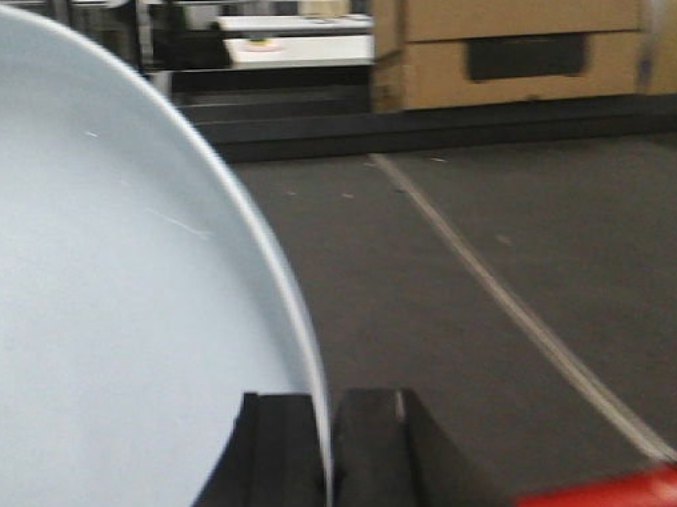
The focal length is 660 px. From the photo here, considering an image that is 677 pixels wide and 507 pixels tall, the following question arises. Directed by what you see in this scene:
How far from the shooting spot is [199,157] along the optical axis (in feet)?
0.47

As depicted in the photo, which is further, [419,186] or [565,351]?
[419,186]

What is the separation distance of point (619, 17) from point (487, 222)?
73.1cm

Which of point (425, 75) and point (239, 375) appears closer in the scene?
point (239, 375)

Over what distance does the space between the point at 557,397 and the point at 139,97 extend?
0.59 m

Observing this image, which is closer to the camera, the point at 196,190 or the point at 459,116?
the point at 196,190

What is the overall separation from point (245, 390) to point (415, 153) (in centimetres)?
134.6

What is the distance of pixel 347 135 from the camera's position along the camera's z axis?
146.1 cm

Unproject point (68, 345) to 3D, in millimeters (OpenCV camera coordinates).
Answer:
(-71, 24, 173)

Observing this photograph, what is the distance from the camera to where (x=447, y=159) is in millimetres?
1406

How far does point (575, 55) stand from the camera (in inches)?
58.80

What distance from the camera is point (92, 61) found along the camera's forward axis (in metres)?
0.15

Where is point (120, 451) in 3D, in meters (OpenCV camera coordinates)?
(-0.055, 0.050, 0.166)

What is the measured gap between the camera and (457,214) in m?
1.10

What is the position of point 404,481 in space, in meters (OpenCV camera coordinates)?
(0.009, 0.031, 0.091)

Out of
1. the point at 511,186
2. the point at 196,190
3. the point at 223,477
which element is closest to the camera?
the point at 223,477

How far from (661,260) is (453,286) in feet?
0.97

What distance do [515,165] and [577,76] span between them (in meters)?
0.33

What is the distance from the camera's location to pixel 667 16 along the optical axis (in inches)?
60.94

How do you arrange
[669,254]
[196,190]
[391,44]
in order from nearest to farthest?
1. [196,190]
2. [669,254]
3. [391,44]

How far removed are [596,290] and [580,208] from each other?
0.970 feet

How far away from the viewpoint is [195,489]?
16.0cm

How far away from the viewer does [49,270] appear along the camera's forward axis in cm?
17.5
